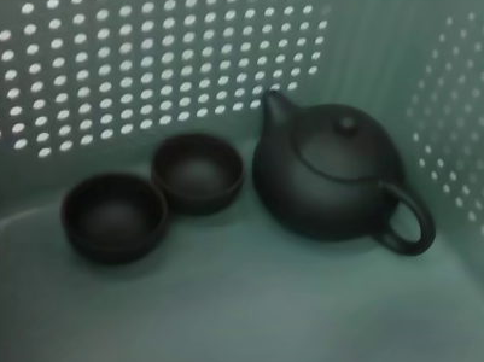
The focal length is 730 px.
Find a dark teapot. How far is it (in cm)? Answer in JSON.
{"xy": [328, 177], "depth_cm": 36.6}
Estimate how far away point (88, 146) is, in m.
0.365
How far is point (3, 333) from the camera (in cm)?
31.6
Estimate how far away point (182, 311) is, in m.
0.341
